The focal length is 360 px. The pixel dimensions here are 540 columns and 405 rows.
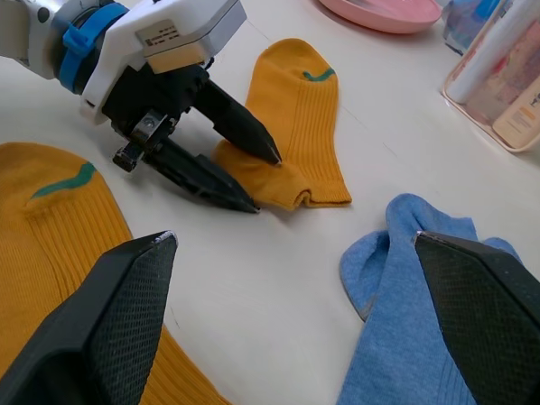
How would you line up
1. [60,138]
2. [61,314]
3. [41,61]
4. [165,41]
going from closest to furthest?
[61,314]
[165,41]
[41,61]
[60,138]

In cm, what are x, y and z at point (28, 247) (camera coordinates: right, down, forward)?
(-11.8, 2.2, 17.0)

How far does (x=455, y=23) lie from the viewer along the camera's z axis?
1.566ft

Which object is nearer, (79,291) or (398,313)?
(79,291)

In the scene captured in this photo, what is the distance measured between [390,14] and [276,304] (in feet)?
1.575

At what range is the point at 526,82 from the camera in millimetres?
329

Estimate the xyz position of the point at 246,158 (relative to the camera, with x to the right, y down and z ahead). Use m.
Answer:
(-0.016, -0.030, 0.245)

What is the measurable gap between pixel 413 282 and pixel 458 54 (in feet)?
1.360

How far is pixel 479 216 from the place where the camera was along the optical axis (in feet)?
0.901

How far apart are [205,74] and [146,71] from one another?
40 millimetres

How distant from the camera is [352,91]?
35.1 cm

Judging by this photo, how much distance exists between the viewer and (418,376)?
17.6 cm

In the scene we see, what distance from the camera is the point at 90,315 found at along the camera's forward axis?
0.059 metres

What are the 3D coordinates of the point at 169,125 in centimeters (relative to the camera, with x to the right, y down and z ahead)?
(-5.7, -4.3, 19.9)

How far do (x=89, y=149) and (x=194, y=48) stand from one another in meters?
0.117

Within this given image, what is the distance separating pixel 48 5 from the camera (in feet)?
0.556

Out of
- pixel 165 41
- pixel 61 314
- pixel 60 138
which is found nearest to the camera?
pixel 61 314

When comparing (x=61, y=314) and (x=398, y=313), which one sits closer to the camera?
(x=61, y=314)

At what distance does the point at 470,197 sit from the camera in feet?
0.944

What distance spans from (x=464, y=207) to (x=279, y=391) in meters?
0.206

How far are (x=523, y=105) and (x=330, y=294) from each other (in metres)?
0.285

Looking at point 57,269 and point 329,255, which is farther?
point 329,255

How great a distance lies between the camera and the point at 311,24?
1.404 feet
